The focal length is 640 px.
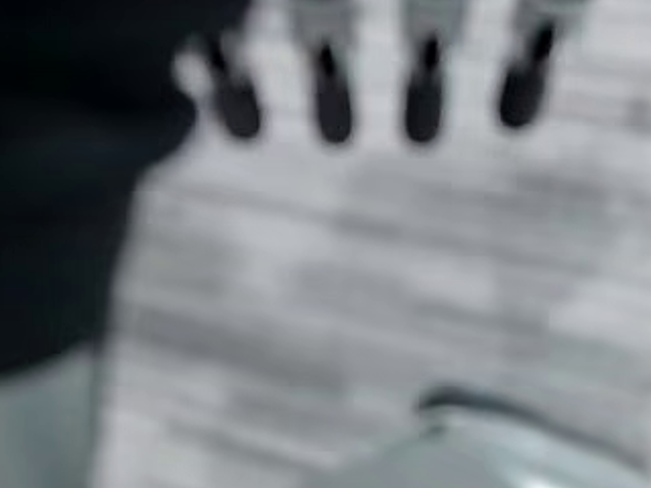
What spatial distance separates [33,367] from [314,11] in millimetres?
84

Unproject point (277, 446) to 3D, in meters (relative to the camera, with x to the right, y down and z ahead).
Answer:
(-0.043, 0.188, 0.601)

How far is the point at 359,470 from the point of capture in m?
0.216

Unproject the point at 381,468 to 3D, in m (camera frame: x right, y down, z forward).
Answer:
(0.019, 0.075, 0.213)

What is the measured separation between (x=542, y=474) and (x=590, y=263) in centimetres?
34.6

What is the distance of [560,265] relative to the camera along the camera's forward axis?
1.854ft

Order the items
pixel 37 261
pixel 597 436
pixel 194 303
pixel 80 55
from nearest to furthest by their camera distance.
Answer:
pixel 80 55 → pixel 37 261 → pixel 597 436 → pixel 194 303

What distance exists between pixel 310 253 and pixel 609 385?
0.990ft

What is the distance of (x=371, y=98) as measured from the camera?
662 millimetres

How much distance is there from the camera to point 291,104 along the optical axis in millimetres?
687

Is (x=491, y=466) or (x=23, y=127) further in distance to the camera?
(x=491, y=466)

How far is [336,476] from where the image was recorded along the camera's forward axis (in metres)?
0.215

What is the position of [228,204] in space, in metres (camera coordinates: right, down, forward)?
(-0.099, -0.041, 0.680)

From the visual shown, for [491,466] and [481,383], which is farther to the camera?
[481,383]

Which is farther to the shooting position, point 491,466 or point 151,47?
point 491,466

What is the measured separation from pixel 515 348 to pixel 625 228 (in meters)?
0.147

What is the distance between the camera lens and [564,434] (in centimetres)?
53.0

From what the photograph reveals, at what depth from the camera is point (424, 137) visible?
17.6cm

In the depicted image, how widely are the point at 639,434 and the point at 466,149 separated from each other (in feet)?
0.983

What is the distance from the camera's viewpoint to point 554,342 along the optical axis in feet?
1.808

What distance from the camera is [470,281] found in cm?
58.6

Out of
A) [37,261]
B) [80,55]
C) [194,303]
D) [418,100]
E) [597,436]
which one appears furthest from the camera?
[194,303]

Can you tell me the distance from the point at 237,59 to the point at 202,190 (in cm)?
54.8
